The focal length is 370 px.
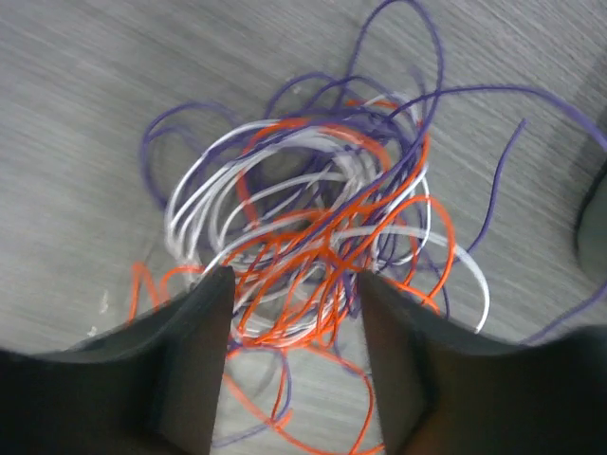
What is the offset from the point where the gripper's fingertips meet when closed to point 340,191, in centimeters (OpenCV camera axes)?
(2.2, -3.8, 4.6)

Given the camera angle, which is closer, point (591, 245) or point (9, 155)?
point (9, 155)

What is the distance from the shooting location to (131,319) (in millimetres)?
193

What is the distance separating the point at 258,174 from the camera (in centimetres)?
18.7

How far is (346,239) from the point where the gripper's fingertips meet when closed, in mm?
45

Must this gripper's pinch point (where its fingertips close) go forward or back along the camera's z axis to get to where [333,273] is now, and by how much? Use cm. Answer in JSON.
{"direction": "forward", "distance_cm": 3.5}

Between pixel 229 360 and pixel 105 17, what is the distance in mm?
179

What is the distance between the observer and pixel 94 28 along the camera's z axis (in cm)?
15.6

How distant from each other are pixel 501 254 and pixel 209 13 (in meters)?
0.211

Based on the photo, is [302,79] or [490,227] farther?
[490,227]

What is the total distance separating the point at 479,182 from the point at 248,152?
0.438 feet

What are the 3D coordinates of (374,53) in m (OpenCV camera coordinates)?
(0.034, -0.087, 0.183)

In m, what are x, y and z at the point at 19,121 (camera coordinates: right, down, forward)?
(-0.123, -0.047, 0.159)

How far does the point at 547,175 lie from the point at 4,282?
0.984 ft

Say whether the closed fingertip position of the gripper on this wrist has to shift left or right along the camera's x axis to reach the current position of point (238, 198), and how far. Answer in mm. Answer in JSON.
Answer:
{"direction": "left", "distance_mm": 30}

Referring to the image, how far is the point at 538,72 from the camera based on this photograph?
0.204m

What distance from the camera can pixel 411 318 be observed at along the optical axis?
91 mm

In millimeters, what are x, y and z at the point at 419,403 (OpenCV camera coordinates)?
(24, 36, 76)

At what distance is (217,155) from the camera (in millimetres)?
180

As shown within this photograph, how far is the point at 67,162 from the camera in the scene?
0.167 m

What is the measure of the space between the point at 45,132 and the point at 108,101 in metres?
0.031

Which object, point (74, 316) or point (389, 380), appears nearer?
point (389, 380)

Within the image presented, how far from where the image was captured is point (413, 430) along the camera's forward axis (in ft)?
0.262

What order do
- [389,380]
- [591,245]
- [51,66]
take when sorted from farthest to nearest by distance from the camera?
[591,245] > [51,66] > [389,380]

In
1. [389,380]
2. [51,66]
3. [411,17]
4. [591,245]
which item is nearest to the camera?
[389,380]

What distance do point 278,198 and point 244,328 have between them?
0.245 ft

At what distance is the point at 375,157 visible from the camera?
189mm
